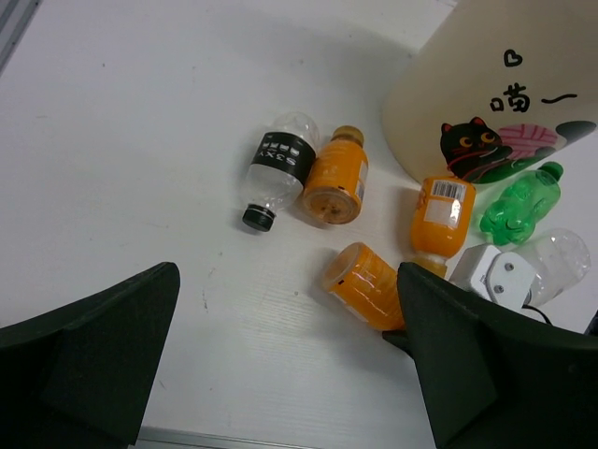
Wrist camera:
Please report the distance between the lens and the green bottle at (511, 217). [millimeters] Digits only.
457

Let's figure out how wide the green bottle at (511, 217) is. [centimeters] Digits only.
5.9

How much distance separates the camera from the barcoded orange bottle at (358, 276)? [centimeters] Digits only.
35.1

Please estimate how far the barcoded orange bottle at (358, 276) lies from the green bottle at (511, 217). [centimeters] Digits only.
24.3

